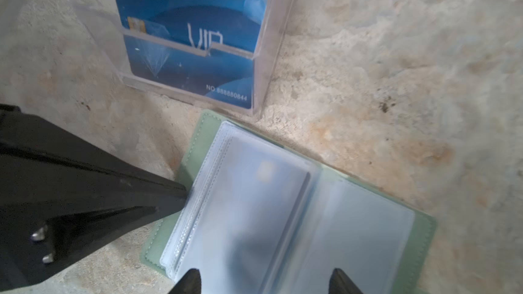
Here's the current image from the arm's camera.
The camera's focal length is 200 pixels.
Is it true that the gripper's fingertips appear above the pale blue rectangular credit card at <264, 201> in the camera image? no
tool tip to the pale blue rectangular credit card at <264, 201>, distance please 41 mm
